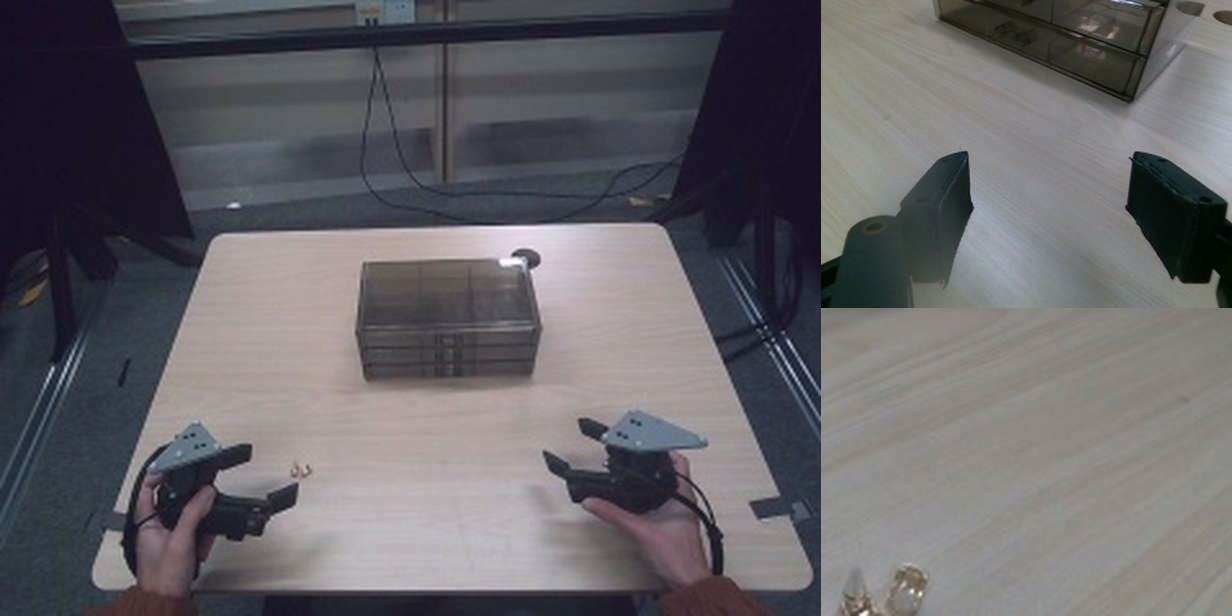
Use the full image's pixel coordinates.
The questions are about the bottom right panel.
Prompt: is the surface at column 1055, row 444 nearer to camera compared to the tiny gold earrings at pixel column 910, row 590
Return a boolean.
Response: false

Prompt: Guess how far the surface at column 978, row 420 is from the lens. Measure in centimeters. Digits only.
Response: 22.6

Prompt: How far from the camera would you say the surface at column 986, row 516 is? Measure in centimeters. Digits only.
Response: 19.4

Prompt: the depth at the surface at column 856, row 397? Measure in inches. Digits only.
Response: 8.3

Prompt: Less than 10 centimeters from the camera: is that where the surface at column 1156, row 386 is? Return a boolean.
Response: false

